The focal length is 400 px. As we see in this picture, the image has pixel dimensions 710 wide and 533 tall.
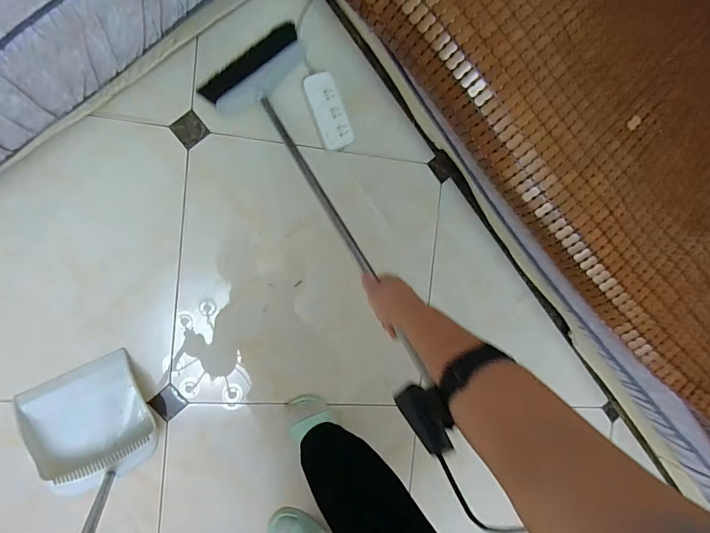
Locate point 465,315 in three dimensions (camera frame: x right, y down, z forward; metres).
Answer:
(0.278, 0.126, 1.067)

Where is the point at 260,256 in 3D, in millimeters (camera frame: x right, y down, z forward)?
(-219, -22, 897)

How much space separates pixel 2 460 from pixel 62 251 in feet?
1.520

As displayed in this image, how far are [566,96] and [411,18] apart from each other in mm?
276

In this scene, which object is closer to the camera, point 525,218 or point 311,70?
point 525,218

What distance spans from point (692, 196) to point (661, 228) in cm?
8.5

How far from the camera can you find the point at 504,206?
769 millimetres

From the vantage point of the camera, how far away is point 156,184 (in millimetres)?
799

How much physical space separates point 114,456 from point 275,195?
62.5 cm

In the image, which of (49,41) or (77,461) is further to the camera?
(77,461)

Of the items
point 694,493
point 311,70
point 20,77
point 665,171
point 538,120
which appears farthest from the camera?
point 694,493

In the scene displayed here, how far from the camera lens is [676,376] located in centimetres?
76.7

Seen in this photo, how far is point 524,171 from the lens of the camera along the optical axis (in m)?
0.685

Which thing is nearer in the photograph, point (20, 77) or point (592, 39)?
point (20, 77)

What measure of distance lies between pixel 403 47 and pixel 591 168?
364 mm

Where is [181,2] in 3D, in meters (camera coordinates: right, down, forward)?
(-0.279, -0.420, 0.611)

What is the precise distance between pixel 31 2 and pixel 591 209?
2.894ft

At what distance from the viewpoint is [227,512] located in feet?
2.992

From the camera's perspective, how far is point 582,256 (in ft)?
2.371

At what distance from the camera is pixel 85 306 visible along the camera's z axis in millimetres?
782

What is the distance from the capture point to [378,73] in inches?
36.71

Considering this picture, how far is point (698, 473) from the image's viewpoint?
37.96 inches

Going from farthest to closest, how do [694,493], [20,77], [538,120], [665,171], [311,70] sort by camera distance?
[694,493]
[311,70]
[665,171]
[538,120]
[20,77]
